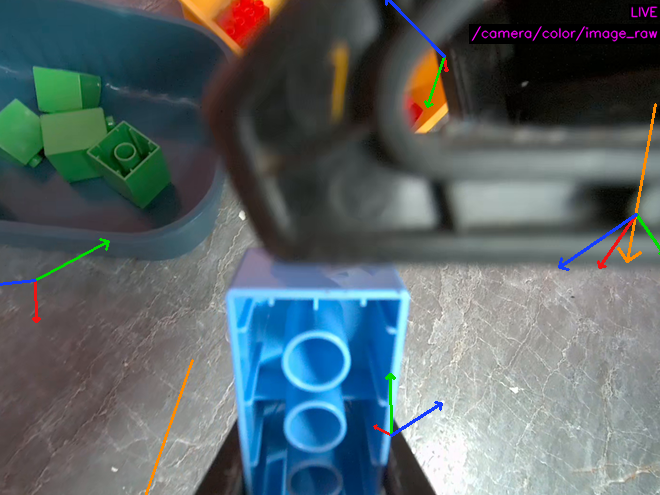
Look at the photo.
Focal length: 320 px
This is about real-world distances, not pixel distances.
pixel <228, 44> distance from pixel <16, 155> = 16.3 cm
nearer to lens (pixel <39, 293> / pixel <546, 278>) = Pixel <39, 293>
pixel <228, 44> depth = 22.4 cm
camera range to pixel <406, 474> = 7.0 cm
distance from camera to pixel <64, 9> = 21.1 cm
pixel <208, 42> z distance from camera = 22.6 cm
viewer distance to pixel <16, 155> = 20.9 cm
